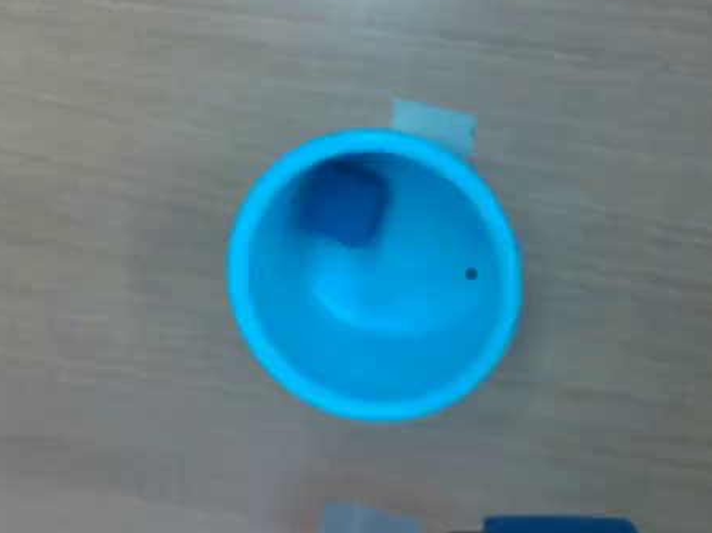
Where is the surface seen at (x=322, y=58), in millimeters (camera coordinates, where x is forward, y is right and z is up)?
(383, -13, 82)

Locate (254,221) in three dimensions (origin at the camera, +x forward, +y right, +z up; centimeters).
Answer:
(32.6, -3.4, 1.5)

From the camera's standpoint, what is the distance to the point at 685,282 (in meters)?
0.381

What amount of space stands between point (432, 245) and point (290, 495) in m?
0.131

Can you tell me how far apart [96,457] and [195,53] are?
18.5 cm

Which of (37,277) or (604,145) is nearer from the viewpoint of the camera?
(604,145)

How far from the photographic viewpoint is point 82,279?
0.422m

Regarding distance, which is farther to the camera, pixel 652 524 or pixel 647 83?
pixel 652 524

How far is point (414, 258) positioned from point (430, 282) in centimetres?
1.2

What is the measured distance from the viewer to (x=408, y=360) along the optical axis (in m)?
0.369

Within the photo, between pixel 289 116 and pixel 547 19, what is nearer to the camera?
pixel 547 19

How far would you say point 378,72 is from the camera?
381 millimetres

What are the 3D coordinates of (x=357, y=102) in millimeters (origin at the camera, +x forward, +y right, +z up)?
(385, 1, 65)

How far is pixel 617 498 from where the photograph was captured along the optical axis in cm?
40.5

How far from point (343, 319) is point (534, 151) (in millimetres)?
102

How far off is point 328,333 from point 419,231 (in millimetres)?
54

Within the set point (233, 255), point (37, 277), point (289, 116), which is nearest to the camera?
point (233, 255)

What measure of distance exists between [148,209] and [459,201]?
0.131 metres

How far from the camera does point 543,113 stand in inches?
14.74

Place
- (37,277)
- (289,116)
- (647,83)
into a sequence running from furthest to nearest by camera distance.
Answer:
(37,277)
(289,116)
(647,83)

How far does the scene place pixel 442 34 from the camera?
0.374 metres

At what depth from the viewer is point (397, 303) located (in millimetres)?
396

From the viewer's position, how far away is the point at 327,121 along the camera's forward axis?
1.276 feet
